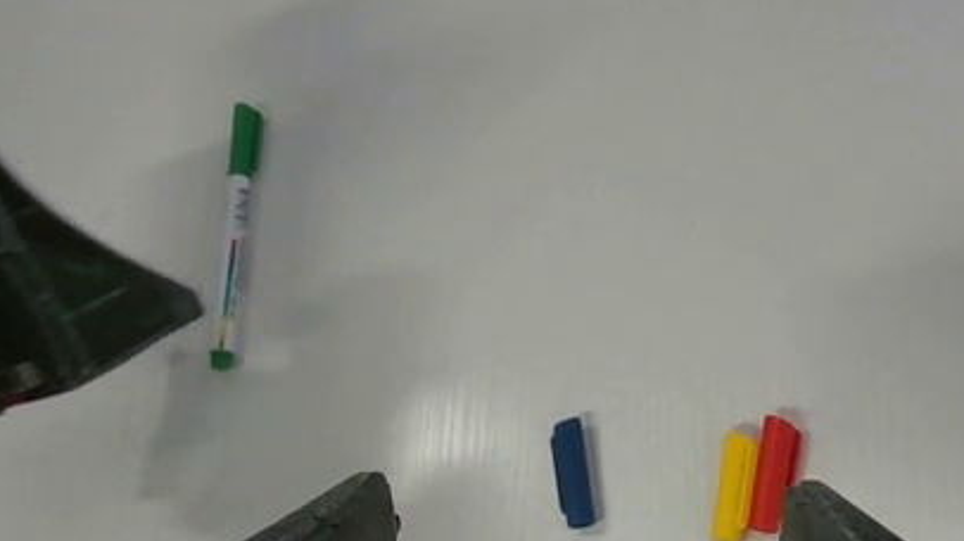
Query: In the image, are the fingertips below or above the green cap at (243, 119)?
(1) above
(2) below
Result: (2)
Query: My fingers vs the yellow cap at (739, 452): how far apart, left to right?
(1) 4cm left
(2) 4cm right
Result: (2)
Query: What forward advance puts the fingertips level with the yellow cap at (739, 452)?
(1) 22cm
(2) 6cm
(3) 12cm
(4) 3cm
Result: (3)
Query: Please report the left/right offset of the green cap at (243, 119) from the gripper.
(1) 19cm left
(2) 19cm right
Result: (1)
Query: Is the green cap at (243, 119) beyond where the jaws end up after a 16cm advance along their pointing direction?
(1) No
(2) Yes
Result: (2)
